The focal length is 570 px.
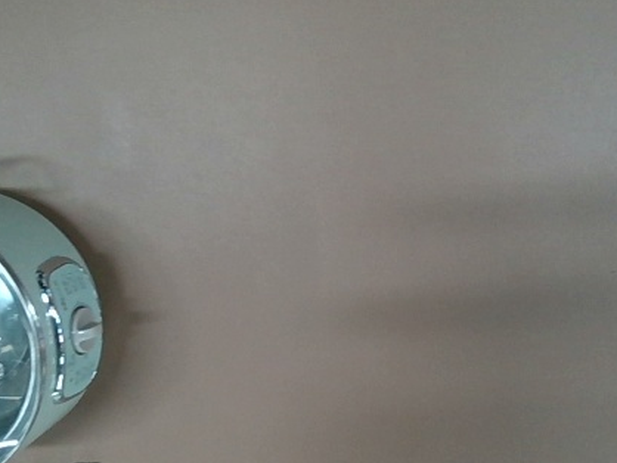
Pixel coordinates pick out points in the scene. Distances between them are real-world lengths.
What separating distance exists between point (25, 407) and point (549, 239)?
48.6 cm

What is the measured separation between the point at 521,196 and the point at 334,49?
222 millimetres

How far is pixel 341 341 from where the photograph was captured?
56.0 centimetres

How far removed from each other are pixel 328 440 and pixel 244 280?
0.18 meters

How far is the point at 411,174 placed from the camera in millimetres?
545

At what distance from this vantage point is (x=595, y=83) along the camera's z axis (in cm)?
53.5

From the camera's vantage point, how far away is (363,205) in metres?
0.55

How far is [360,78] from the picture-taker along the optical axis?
53.9 centimetres

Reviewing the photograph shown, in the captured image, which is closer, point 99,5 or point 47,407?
point 47,407

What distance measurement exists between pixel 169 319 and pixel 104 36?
27.2cm

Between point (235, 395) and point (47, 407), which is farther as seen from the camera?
point (235, 395)

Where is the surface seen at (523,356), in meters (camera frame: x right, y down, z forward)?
(0.213, 0.124, 0.558)

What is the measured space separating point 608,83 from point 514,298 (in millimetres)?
215

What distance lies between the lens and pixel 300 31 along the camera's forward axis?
537 mm

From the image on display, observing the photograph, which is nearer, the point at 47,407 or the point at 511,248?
the point at 47,407

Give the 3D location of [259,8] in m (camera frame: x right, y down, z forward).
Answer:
(-0.045, -0.201, 0.536)

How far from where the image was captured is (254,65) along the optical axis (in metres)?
0.54

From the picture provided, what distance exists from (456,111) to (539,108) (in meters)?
0.08

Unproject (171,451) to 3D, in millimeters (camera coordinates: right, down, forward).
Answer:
(-142, 229, 574)

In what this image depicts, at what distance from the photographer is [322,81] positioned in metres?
0.54

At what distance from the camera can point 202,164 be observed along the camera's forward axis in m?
0.55
